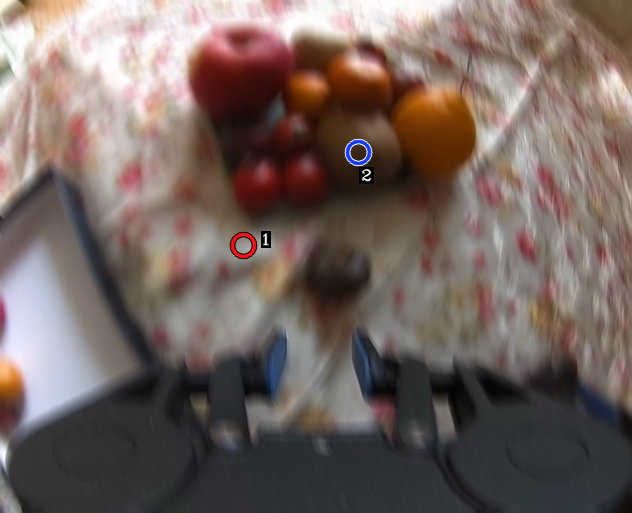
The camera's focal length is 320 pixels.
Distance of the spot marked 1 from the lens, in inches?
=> 7.8
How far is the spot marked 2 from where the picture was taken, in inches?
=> 7.6
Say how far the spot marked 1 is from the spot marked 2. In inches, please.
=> 3.6
